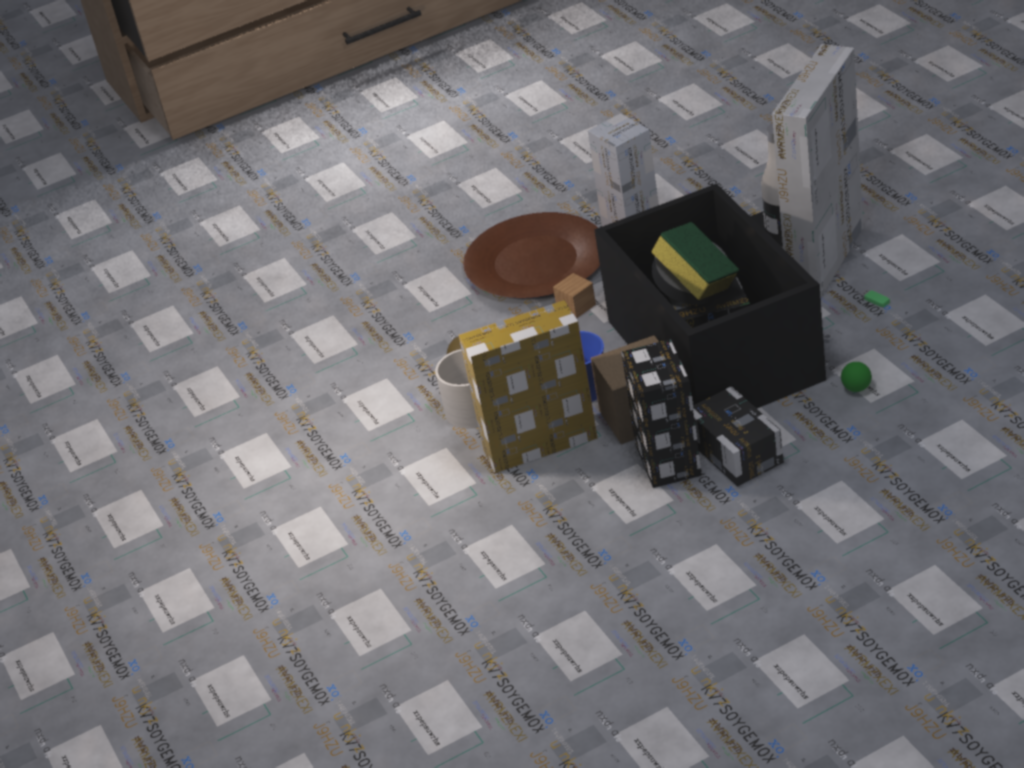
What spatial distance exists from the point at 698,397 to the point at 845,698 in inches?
20.91

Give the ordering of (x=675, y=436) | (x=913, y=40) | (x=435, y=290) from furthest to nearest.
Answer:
(x=913, y=40) → (x=435, y=290) → (x=675, y=436)

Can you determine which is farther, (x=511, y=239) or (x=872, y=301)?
(x=511, y=239)

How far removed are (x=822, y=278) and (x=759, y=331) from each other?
0.282 m

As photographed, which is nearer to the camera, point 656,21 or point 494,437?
point 494,437

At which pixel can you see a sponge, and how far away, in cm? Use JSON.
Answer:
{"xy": [695, 261], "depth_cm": 278.2}

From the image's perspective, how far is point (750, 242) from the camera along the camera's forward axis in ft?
9.337

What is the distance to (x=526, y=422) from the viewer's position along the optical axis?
272.0 cm

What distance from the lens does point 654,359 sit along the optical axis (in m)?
2.626

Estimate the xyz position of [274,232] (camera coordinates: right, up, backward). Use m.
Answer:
(-0.396, 0.252, -3.311)

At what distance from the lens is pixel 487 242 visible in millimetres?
3171

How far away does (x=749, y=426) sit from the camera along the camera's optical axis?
265.6cm

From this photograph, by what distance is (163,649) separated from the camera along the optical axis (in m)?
2.587

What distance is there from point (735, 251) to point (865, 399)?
314 millimetres

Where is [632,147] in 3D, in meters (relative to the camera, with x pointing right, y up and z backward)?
(0.182, 0.358, -3.008)

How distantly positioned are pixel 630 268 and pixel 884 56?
2.981 ft

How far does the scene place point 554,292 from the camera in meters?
3.006

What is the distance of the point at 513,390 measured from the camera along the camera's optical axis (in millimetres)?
2680

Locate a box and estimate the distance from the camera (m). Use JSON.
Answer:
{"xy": [820, 163], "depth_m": 2.833}
